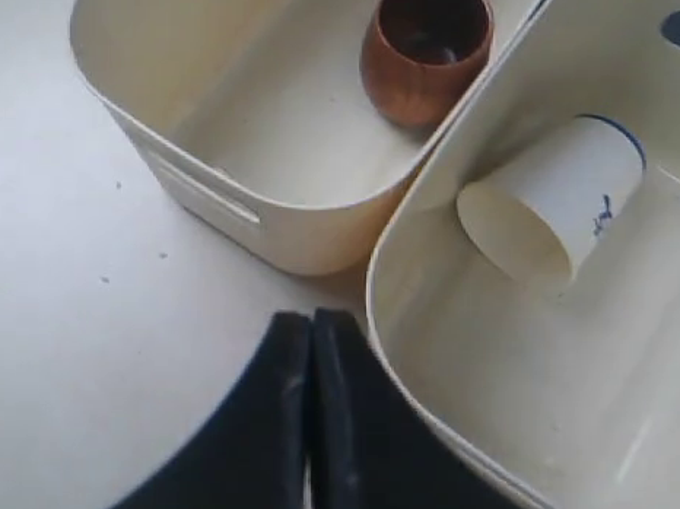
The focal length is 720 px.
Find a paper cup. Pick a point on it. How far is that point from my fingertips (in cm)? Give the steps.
Where the fingertips would meet: at (313, 361), depth ≈ 12.0 cm
Paper cup: at (542, 212), depth ≈ 36.1 cm
Forward = object depth - fingertip depth = 36.1 - 12.0 = 24.1 cm
Right of the fingertips ≈ 11.3 cm
Down from the fingertips ≈ -1.1 cm
Distance = √(forward² + right² + down²) = √(24.1² + 11.3² + (-1.1)²) = 26.6 cm
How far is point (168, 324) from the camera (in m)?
0.415
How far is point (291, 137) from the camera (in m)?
0.461
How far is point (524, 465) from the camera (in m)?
0.379
